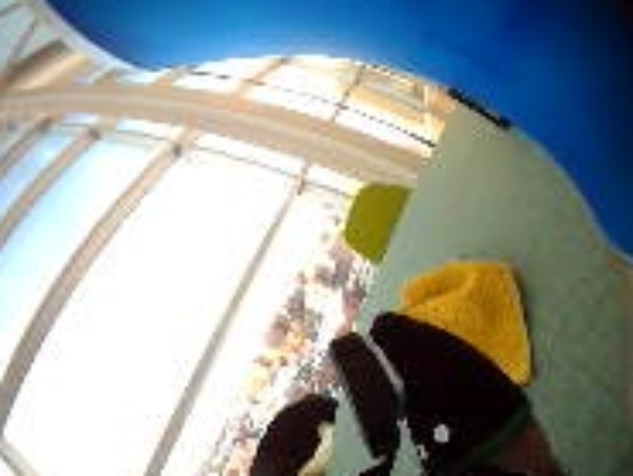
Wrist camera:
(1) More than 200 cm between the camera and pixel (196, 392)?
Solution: nope
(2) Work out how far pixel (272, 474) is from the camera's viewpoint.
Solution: approx. 58.2 cm
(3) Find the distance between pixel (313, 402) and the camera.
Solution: approx. 81.7 cm
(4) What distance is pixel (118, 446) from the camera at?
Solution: approx. 86.3 cm
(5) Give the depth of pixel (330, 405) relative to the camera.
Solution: approx. 81.1 cm
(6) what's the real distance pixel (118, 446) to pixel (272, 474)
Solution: approx. 104.2 cm
